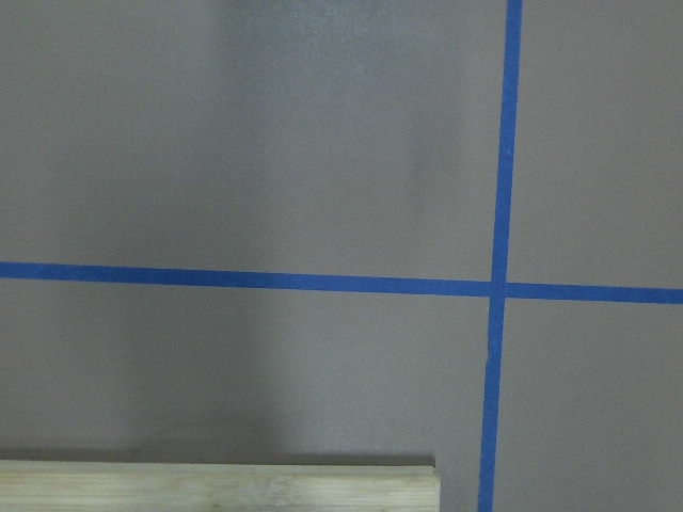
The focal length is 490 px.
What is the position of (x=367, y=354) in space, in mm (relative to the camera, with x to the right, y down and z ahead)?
(16, 64, 317)

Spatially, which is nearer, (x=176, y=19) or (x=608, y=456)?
(x=176, y=19)

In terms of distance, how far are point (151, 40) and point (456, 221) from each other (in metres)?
0.222

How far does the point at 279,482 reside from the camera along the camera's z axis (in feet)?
0.980

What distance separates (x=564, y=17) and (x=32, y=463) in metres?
0.433

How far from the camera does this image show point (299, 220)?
1.025ft

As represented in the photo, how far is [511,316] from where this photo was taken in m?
0.321

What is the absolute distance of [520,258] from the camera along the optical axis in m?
0.319

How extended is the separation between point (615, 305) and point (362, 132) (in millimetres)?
200

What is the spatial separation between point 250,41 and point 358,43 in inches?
2.65

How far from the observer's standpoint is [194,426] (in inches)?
12.30

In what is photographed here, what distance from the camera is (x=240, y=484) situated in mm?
298

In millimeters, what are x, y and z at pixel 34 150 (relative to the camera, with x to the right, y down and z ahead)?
(-189, -64, 303)

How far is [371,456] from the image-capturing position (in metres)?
0.319

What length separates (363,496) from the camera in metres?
0.301

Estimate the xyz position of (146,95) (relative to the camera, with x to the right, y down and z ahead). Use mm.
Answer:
(-121, -99, 305)

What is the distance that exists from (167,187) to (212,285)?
0.067 m

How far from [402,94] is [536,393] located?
0.212m

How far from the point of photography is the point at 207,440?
313 millimetres
